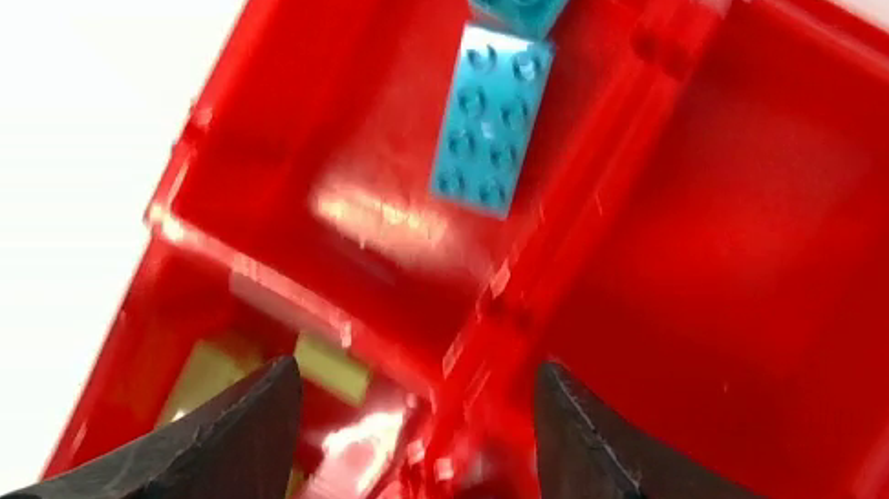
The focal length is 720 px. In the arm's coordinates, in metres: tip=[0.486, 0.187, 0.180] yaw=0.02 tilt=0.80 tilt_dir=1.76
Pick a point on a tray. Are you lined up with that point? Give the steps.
Tray: pixel (791, 216)
Spot straight below the gripper: (467, 326)
Offset right in the image ≈ 0.116 m
Offset up in the image ≈ 0.035 m
Image right, in the arm's axes = (cos(yaw), sin(yaw)) = (cos(0.02), sin(0.02)) = (1.000, 0.020)
Image up, in the arm's axes = (-sin(yaw), cos(yaw)) = (-0.020, 1.000)
Move = offset right · image right + offset up · image up = 0.116 · (1.000, 0.020) + 0.035 · (-0.020, 1.000) = (0.115, 0.037) m
New position = tip + move = (0.486, 0.187) + (0.115, 0.037) = (0.601, 0.224) m
Length of the move = √(0.115² + 0.037²) = 0.121 m
Lined up (within 0.02 m)? 0.121 ≥ 0.02, so no
